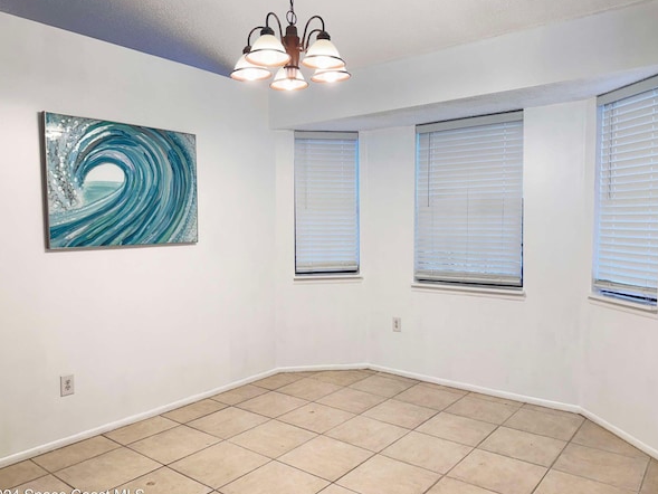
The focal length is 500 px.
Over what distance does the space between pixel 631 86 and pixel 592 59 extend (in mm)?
338

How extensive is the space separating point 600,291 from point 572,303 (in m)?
0.21

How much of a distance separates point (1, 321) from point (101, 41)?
1741 millimetres

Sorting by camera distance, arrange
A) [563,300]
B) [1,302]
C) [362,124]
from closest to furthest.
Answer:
1. [1,302]
2. [563,300]
3. [362,124]

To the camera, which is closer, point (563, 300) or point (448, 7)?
point (448, 7)

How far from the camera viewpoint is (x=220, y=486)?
2530 millimetres

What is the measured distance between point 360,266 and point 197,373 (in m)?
1.67

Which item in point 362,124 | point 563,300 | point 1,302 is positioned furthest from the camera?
point 362,124

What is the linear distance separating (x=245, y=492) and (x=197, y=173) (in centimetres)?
221

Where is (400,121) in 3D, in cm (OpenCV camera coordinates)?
(58, -102, 409)

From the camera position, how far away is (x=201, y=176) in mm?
3744

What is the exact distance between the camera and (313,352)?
4480 millimetres

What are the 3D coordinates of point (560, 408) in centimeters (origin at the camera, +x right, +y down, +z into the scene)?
(164, 115, 355)

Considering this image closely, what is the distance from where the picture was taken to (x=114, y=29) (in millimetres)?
3226

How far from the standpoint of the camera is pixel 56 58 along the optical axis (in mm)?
2890

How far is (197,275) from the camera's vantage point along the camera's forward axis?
375cm

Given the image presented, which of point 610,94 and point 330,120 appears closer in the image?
point 610,94

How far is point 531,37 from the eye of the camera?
3109 mm

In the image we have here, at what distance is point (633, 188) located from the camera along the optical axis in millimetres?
3021

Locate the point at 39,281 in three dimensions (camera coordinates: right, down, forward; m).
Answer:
(-1.64, 0.19, 2.85)

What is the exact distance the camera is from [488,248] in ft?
12.8

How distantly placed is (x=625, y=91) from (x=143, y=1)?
2.86 m

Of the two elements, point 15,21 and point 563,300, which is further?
point 563,300
